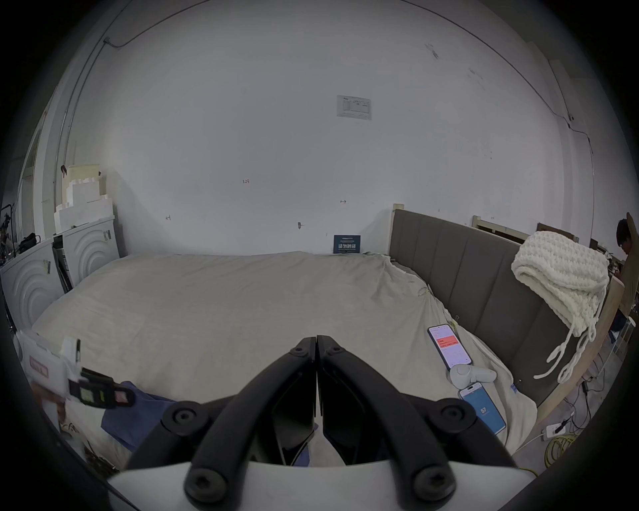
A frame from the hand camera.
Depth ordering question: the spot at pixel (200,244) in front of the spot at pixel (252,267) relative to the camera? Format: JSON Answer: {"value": false}
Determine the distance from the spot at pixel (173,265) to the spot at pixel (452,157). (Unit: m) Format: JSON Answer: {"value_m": 2.025}
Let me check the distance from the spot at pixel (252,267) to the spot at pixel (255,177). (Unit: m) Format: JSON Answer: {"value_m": 0.563}
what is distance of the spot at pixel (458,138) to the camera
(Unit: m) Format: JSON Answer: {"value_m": 1.024}
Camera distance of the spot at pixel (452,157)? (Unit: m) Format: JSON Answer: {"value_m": 1.076}
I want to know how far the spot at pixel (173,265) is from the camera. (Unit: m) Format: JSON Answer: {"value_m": 0.886}
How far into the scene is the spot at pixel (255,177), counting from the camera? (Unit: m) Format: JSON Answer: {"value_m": 1.061}
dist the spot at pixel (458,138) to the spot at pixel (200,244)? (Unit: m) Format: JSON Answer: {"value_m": 2.097}
